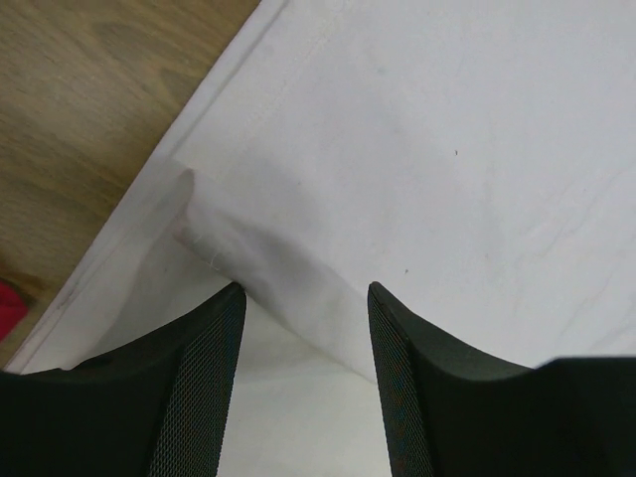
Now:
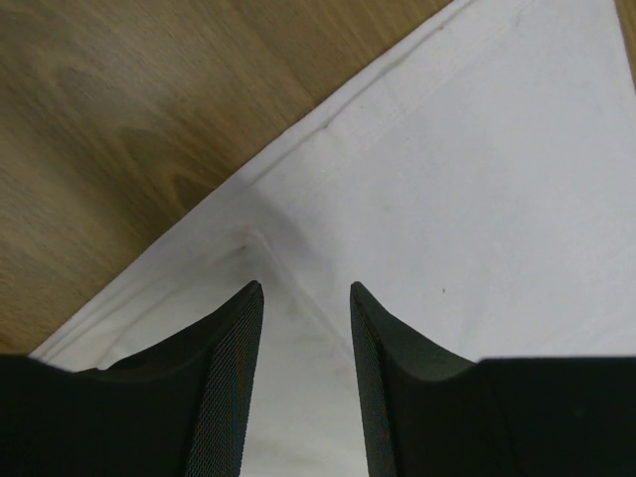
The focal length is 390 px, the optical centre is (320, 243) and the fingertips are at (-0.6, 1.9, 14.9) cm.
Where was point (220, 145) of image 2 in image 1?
[197, 29]
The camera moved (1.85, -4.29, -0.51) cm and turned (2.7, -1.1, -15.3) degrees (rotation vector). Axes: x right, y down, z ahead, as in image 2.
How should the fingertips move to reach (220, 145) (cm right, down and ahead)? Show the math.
Same point in image 1: (197, 29)
Lens distortion: small
Corrected for the turn = (197, 29) rotated by (-2.7, 1.1, 15.3) degrees = (265, 30)
Shift in y = 30 - 145 = -115 px
Pixels from centre = 30 - 243 = -213 px
Depth = (focal length * move down - pixels from centre * move ahead) / shift = (390 * (-4.29) - (-213) * (-0.51)) / (-115) = (-1673.1 - 108.63) / (-115) = -1781.73 / (-115) = 15.5 cm
Right of the camera = (x - centre x) * depth / focal length = (220 - 320) * 15.5 / 390 = -4.0 cm
Down from the camera = (y - centre y) * depth / focal length = (145 - 243) * 15.5 / 390 = -3.9 cm
From the fingertips = (right, down, depth) - fingertips = (-4.0, -3.9, 15.5) - (-0.6, 1.9, 14.9) = (-3.4, -5.8, 0.6) cm
Between the fingers? no
